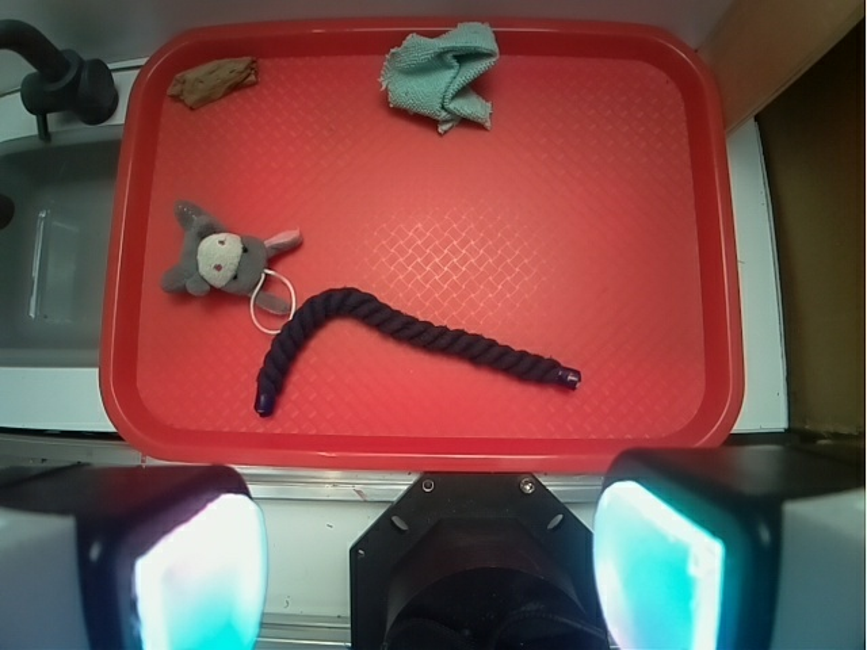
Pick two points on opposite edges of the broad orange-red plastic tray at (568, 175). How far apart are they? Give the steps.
Physical span ≈ 42.5 cm
Edge pixels: (111, 245), (734, 245)
Apparent span = 734 − 111 = 623 px
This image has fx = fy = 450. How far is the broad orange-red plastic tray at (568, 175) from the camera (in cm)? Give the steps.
Distance = focal length × physical span ÷ apparent span = 450 × 42.5 ÷ 623 = 30.7 cm
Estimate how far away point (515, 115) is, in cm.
31.0
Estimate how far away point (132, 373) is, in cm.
30.3
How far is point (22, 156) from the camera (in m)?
0.34
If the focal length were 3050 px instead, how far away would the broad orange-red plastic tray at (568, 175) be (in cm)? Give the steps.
Distance = focal length × physical span ÷ apparent span = 3050 × 42.5 ÷ 623 = 208.1 cm
